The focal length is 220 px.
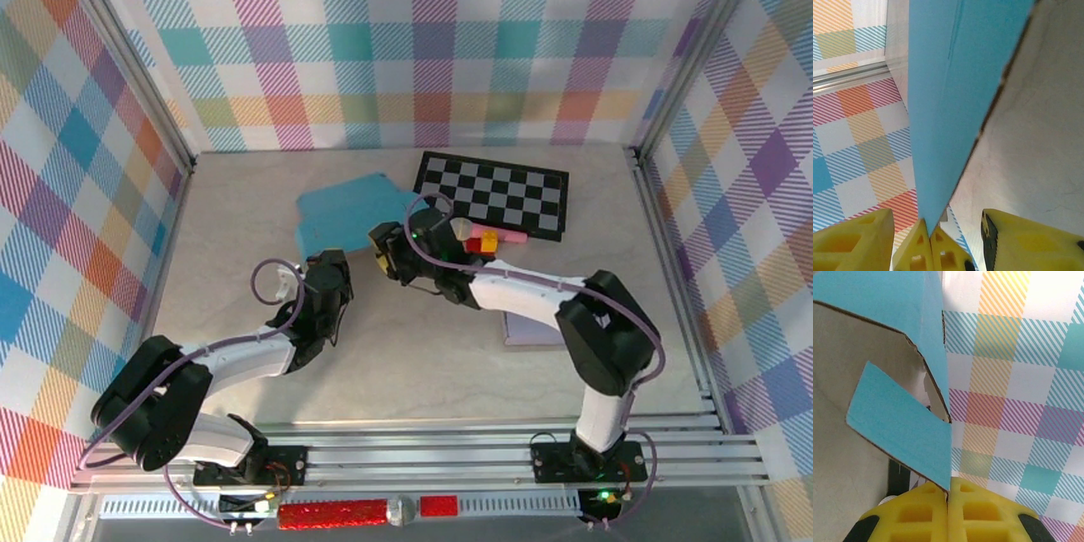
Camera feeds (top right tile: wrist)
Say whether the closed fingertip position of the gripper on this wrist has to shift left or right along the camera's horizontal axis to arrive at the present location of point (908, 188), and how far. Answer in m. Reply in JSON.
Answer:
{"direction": "left", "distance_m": 0.108}

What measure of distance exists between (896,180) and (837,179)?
15.5 centimetres

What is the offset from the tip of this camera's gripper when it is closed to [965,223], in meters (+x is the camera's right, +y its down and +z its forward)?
(0.043, 0.168, 0.422)

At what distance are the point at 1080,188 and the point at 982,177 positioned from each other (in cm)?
17.3

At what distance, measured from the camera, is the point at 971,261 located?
0.453 feet

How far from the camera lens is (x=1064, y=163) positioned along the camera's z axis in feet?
0.713

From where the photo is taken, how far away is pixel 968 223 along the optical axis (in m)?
0.496

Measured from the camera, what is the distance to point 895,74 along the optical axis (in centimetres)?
60.6

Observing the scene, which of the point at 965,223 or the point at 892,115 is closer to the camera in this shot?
the point at 965,223

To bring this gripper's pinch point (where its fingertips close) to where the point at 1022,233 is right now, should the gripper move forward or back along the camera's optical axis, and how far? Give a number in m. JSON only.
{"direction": "back", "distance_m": 0.021}

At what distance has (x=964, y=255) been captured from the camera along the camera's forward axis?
0.139 meters

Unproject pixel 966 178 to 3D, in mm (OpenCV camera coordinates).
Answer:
(33, 81, 426)

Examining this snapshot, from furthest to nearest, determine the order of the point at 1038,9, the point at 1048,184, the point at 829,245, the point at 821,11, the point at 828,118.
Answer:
the point at 828,118 → the point at 821,11 → the point at 1048,184 → the point at 1038,9 → the point at 829,245

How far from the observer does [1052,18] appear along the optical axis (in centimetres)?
18.0

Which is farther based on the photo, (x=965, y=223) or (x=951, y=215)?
(x=951, y=215)

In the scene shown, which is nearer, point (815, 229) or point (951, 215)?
point (815, 229)

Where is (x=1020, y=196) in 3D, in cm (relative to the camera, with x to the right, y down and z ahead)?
(9.4, 8.0, 29.5)

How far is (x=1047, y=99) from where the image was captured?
210 mm

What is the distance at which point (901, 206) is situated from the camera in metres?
0.592

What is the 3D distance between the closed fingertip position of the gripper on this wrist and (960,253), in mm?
62

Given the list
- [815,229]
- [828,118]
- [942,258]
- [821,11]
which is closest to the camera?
[942,258]

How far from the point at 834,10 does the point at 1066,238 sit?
0.545 metres

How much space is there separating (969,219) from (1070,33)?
405 mm

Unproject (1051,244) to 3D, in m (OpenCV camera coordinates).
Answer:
(0.030, 0.032, 0.067)

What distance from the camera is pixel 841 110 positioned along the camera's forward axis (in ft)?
2.032

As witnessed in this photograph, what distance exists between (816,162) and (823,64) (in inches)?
10.38

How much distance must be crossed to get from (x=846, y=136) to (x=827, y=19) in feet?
0.966
